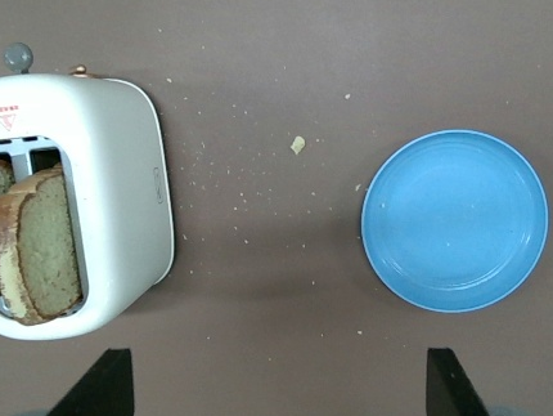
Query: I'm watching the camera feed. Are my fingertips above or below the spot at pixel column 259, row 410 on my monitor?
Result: Above
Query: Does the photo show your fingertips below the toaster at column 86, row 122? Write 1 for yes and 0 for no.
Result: 1
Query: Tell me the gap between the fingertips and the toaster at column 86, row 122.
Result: 0.310 m
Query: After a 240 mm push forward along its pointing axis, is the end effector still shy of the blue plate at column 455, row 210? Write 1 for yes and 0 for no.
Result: 1
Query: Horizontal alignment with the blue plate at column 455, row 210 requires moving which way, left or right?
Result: Right
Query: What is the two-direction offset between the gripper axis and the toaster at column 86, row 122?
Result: 0.173 m left, 0.079 m up
